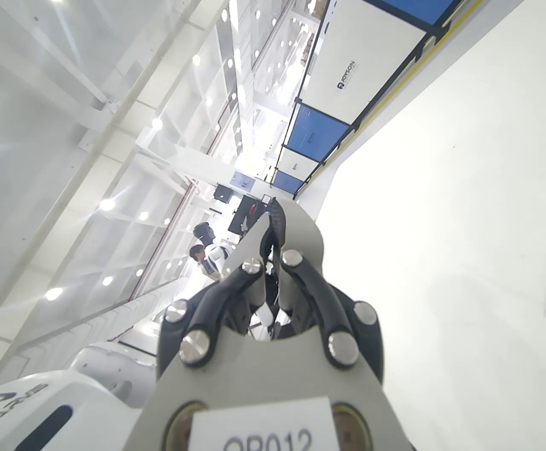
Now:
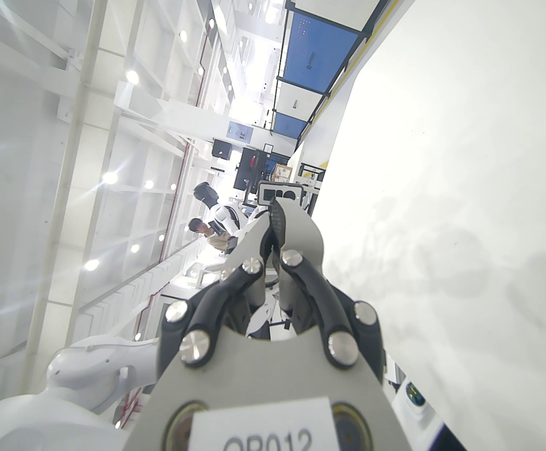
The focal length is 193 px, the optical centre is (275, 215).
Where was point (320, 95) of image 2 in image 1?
[316, 163]
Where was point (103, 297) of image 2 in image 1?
[52, 334]
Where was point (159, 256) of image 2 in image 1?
[130, 294]
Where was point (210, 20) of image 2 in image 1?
[233, 94]
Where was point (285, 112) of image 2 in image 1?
[286, 171]
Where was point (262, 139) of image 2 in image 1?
[262, 190]
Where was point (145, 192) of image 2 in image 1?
[136, 223]
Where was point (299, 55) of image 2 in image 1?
[300, 132]
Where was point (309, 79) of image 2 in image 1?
[309, 150]
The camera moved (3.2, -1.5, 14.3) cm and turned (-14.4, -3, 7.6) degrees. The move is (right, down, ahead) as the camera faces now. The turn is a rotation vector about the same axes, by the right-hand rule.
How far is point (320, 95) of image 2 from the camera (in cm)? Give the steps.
In image 1: (316, 163)
Lens distortion: small
Without the rotation = (316, 163) rotated by (14.4, 3, -7.6) degrees = (320, 98)
Disparity in y = 98 - 95 = 3 px, too small to triangulate
Estimated depth ≈ 367.6 cm
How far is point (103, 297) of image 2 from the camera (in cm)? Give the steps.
In image 1: (52, 334)
Lens distortion: too large to triangulate
Estimated depth ≈ 448.5 cm
